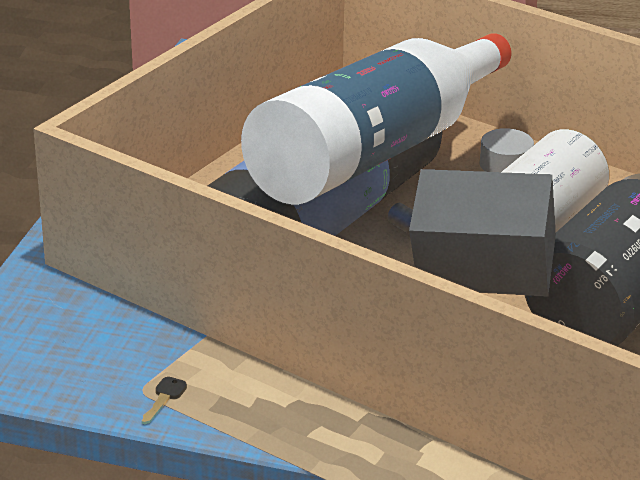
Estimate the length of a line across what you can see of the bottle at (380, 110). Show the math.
Real size ~ 7.4 cm
Edges: (356, 62), (401, 152)
Apparent size = sqrt((401 - 356)**2 + (152 - 62)**2) = 101 px
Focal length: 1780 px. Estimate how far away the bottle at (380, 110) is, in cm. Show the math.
Depth = focal length * real size / apparent size = 1780 * 7.4 / 101 = 130.4 cm
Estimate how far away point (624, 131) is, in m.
1.48
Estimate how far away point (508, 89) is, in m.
1.53
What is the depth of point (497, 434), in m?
1.17
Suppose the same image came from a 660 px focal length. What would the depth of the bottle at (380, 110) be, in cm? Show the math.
Depth = focal length * real size / apparent size = 660 * 7.4 / 101 = 48.4 cm
